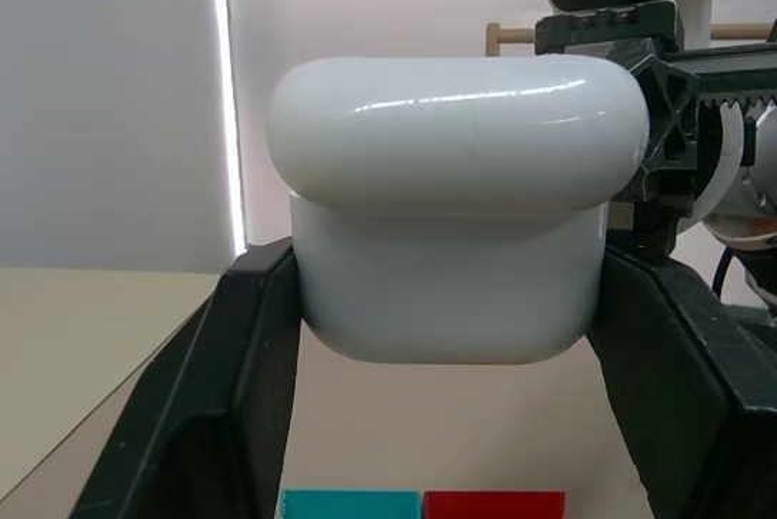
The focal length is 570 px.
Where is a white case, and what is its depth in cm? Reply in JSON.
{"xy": [454, 208], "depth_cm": 7.7}
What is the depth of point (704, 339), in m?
0.064
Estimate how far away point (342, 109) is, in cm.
7.2
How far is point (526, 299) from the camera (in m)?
0.087
